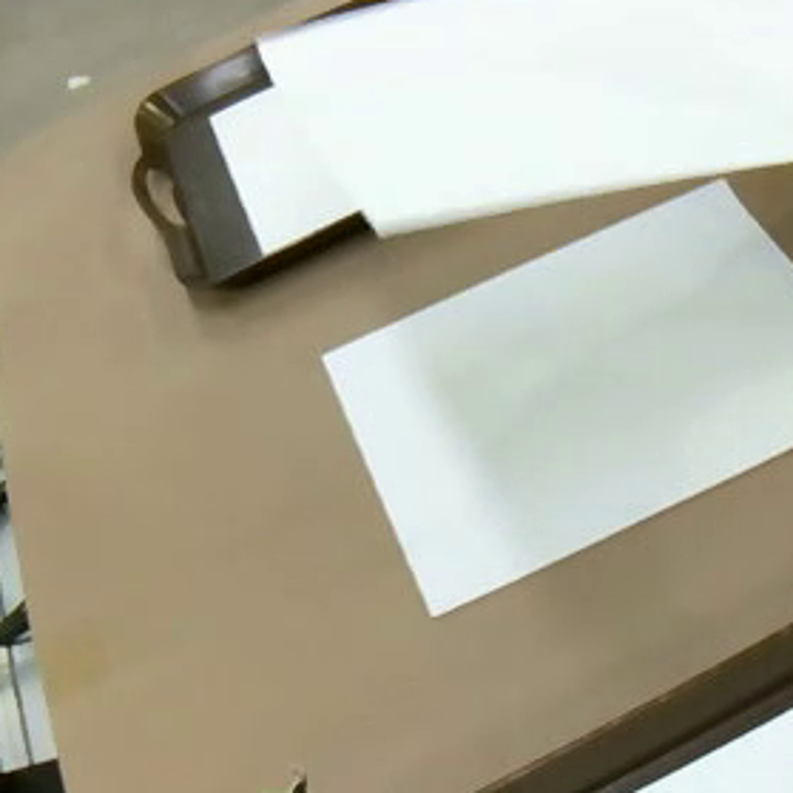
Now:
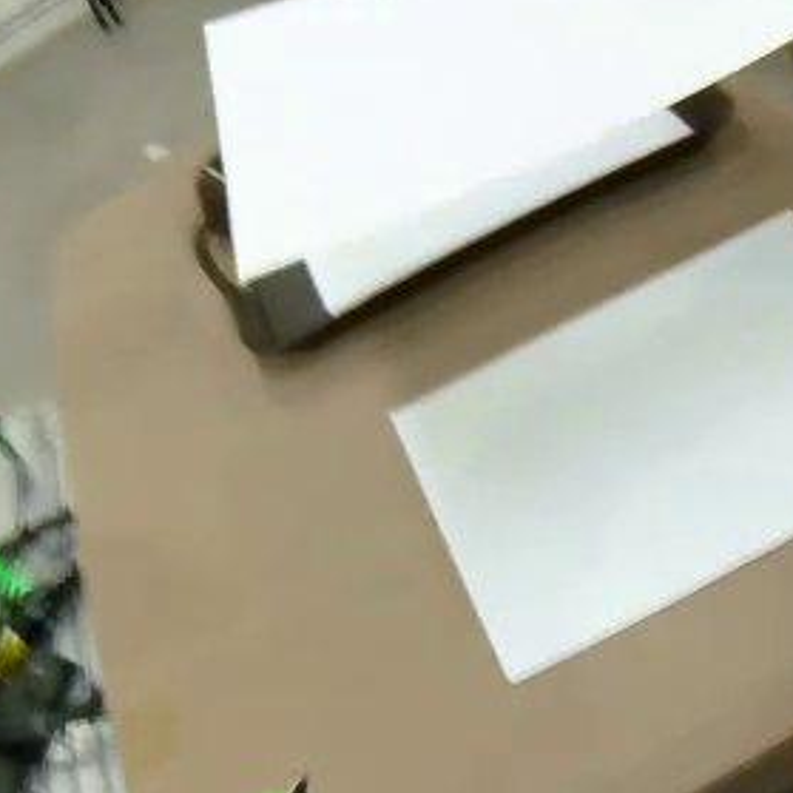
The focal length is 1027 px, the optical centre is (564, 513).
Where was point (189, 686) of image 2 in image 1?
[115, 611]
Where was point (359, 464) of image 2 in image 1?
[289, 400]
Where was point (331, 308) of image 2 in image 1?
[263, 246]
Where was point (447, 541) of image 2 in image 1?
[374, 478]
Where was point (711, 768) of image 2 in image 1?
[624, 704]
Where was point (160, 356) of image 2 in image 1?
[92, 286]
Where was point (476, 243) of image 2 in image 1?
hidden
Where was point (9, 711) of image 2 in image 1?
out of view
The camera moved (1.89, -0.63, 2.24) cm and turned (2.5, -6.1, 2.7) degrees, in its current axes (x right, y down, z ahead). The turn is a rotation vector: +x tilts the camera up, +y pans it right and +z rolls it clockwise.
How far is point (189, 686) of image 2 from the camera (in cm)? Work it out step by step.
Match in image 1: (115, 611)
Lens distortion: too large to triangulate
Depth ≈ 57.5 cm
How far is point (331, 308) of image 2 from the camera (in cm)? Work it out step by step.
Match in image 1: (263, 246)
Lens distortion: too large to triangulate
Depth ≈ 71.0 cm
